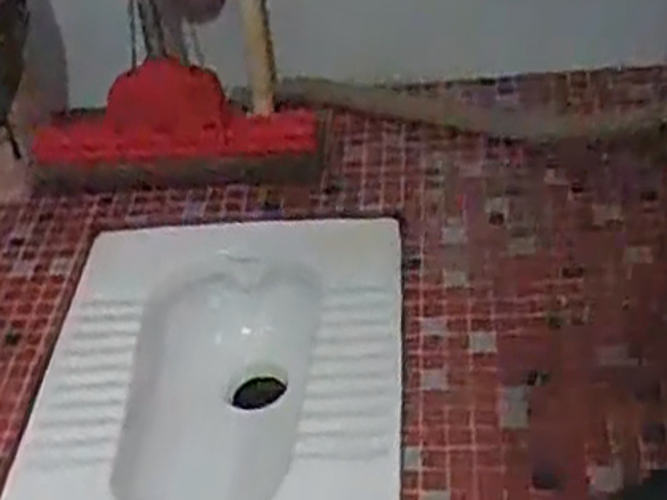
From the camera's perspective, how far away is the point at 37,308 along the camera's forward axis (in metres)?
1.16

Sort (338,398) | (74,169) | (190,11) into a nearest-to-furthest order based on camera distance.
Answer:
1. (338,398)
2. (190,11)
3. (74,169)

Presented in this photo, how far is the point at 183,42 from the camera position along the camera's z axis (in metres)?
1.23

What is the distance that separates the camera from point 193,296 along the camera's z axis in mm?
1257

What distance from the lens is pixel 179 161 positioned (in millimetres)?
1363

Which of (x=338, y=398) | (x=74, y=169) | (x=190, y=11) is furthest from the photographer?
(x=74, y=169)

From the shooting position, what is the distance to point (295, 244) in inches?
49.10

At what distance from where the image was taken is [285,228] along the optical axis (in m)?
1.26

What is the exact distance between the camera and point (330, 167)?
1.27m

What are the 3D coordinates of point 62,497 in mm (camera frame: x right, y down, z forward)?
(-255, 233, 1018)

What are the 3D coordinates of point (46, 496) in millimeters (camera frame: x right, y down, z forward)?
(-272, 233, 1025)

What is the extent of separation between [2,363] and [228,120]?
0.39 metres

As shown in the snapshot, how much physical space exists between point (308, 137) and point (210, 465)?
0.41m

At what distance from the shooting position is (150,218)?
1.25 m

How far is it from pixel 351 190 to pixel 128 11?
334 millimetres

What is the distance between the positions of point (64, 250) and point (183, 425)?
25.5 centimetres

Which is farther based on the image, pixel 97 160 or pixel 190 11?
pixel 97 160

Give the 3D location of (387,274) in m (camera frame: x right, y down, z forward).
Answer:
(0.059, 0.027, 1.197)

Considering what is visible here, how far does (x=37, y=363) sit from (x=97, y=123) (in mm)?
351

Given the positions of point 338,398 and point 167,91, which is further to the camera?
point 167,91

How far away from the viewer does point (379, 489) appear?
3.330 ft

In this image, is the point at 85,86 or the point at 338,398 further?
the point at 85,86

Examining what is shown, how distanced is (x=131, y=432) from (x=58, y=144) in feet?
1.21
